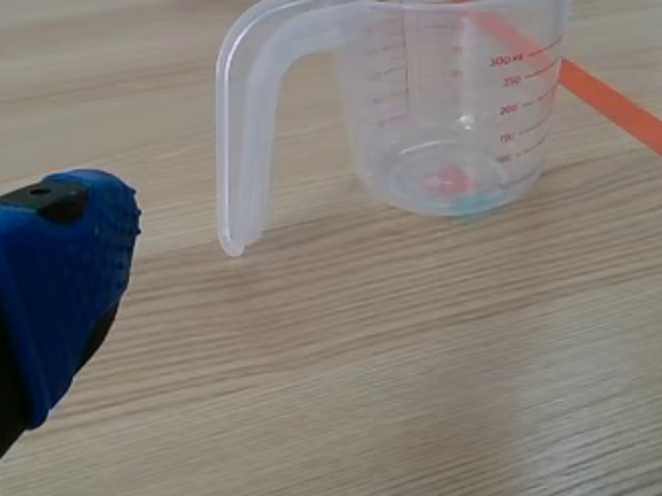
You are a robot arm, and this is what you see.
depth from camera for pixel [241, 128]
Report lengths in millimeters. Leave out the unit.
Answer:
277
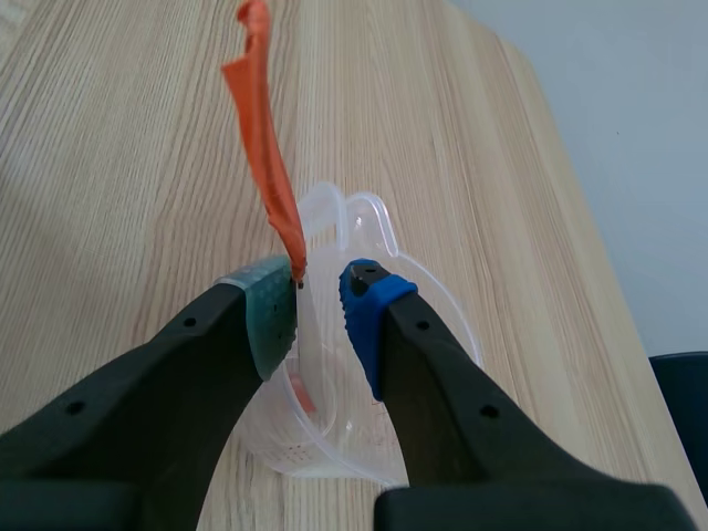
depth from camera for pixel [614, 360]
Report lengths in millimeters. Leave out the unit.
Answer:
410
